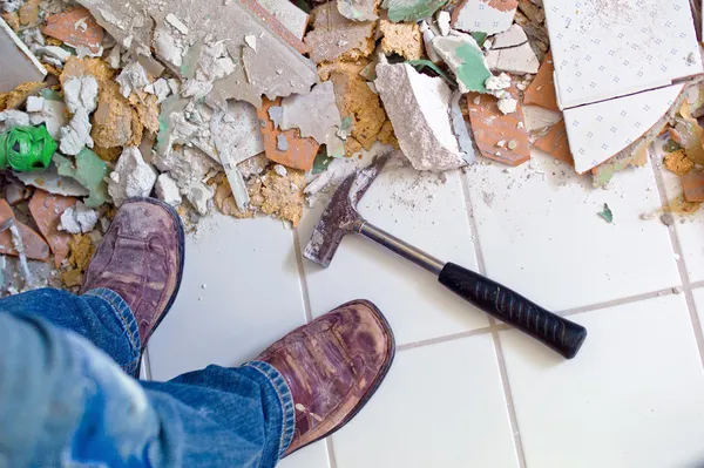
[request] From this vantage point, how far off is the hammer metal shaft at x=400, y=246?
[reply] Roughly 94.5cm from the viewpoint.
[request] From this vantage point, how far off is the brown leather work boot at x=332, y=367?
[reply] Roughly 95.9cm from the viewpoint.
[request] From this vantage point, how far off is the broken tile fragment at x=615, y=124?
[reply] Roughly 92.9cm from the viewpoint.
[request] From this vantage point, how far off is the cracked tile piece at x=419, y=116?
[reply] Roughly 92.8cm from the viewpoint.
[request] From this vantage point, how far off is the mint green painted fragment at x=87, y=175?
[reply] Roughly 99.7cm from the viewpoint.
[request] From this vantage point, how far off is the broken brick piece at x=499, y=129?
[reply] Roughly 95.3cm from the viewpoint.
